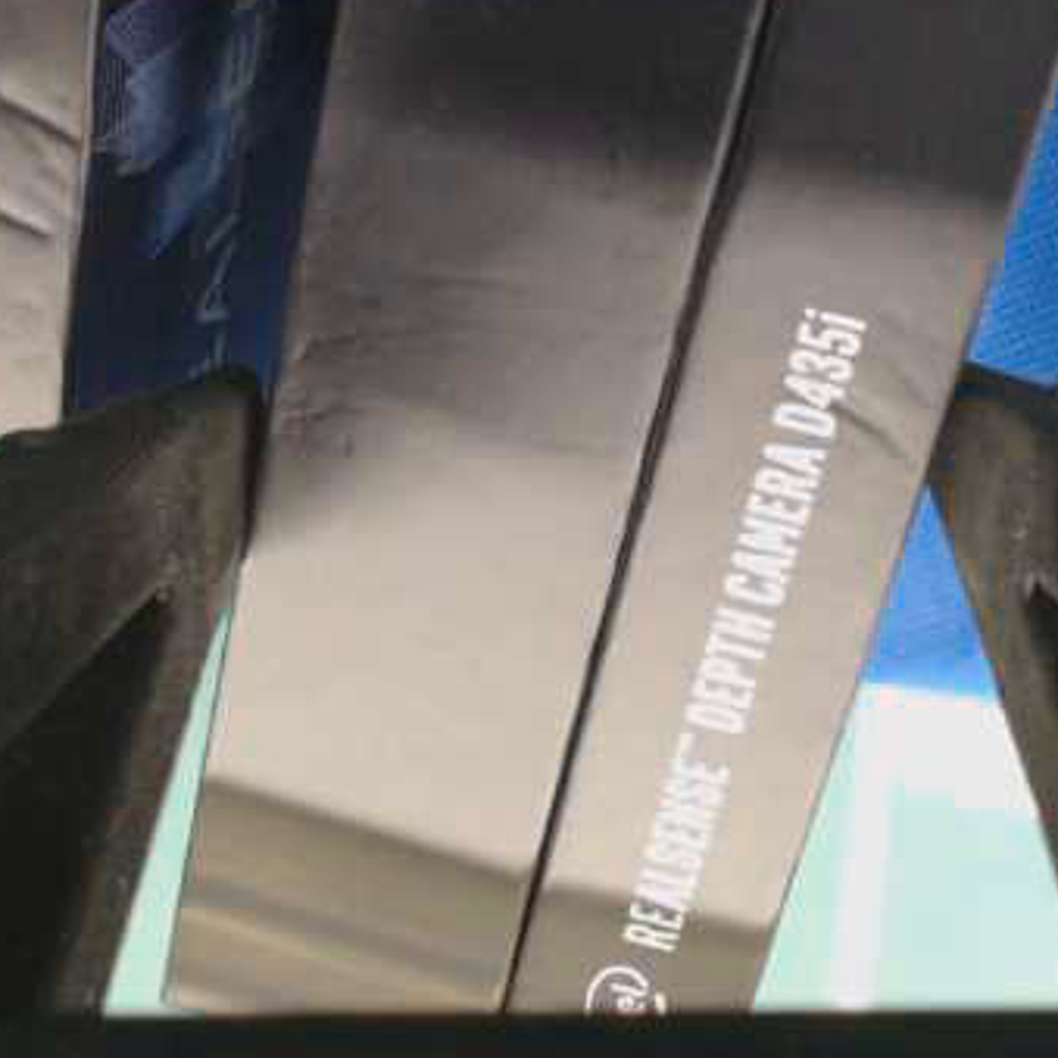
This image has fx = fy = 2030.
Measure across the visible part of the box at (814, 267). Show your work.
True size ≈ 1.9 cm
Edge pixels: (719, 237), (971, 318)
Size in pixels = √((971 - 719)² + (318 - 237)²) = 265 px
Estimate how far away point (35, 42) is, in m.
0.156
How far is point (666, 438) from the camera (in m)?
0.149
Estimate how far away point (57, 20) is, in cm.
15.6
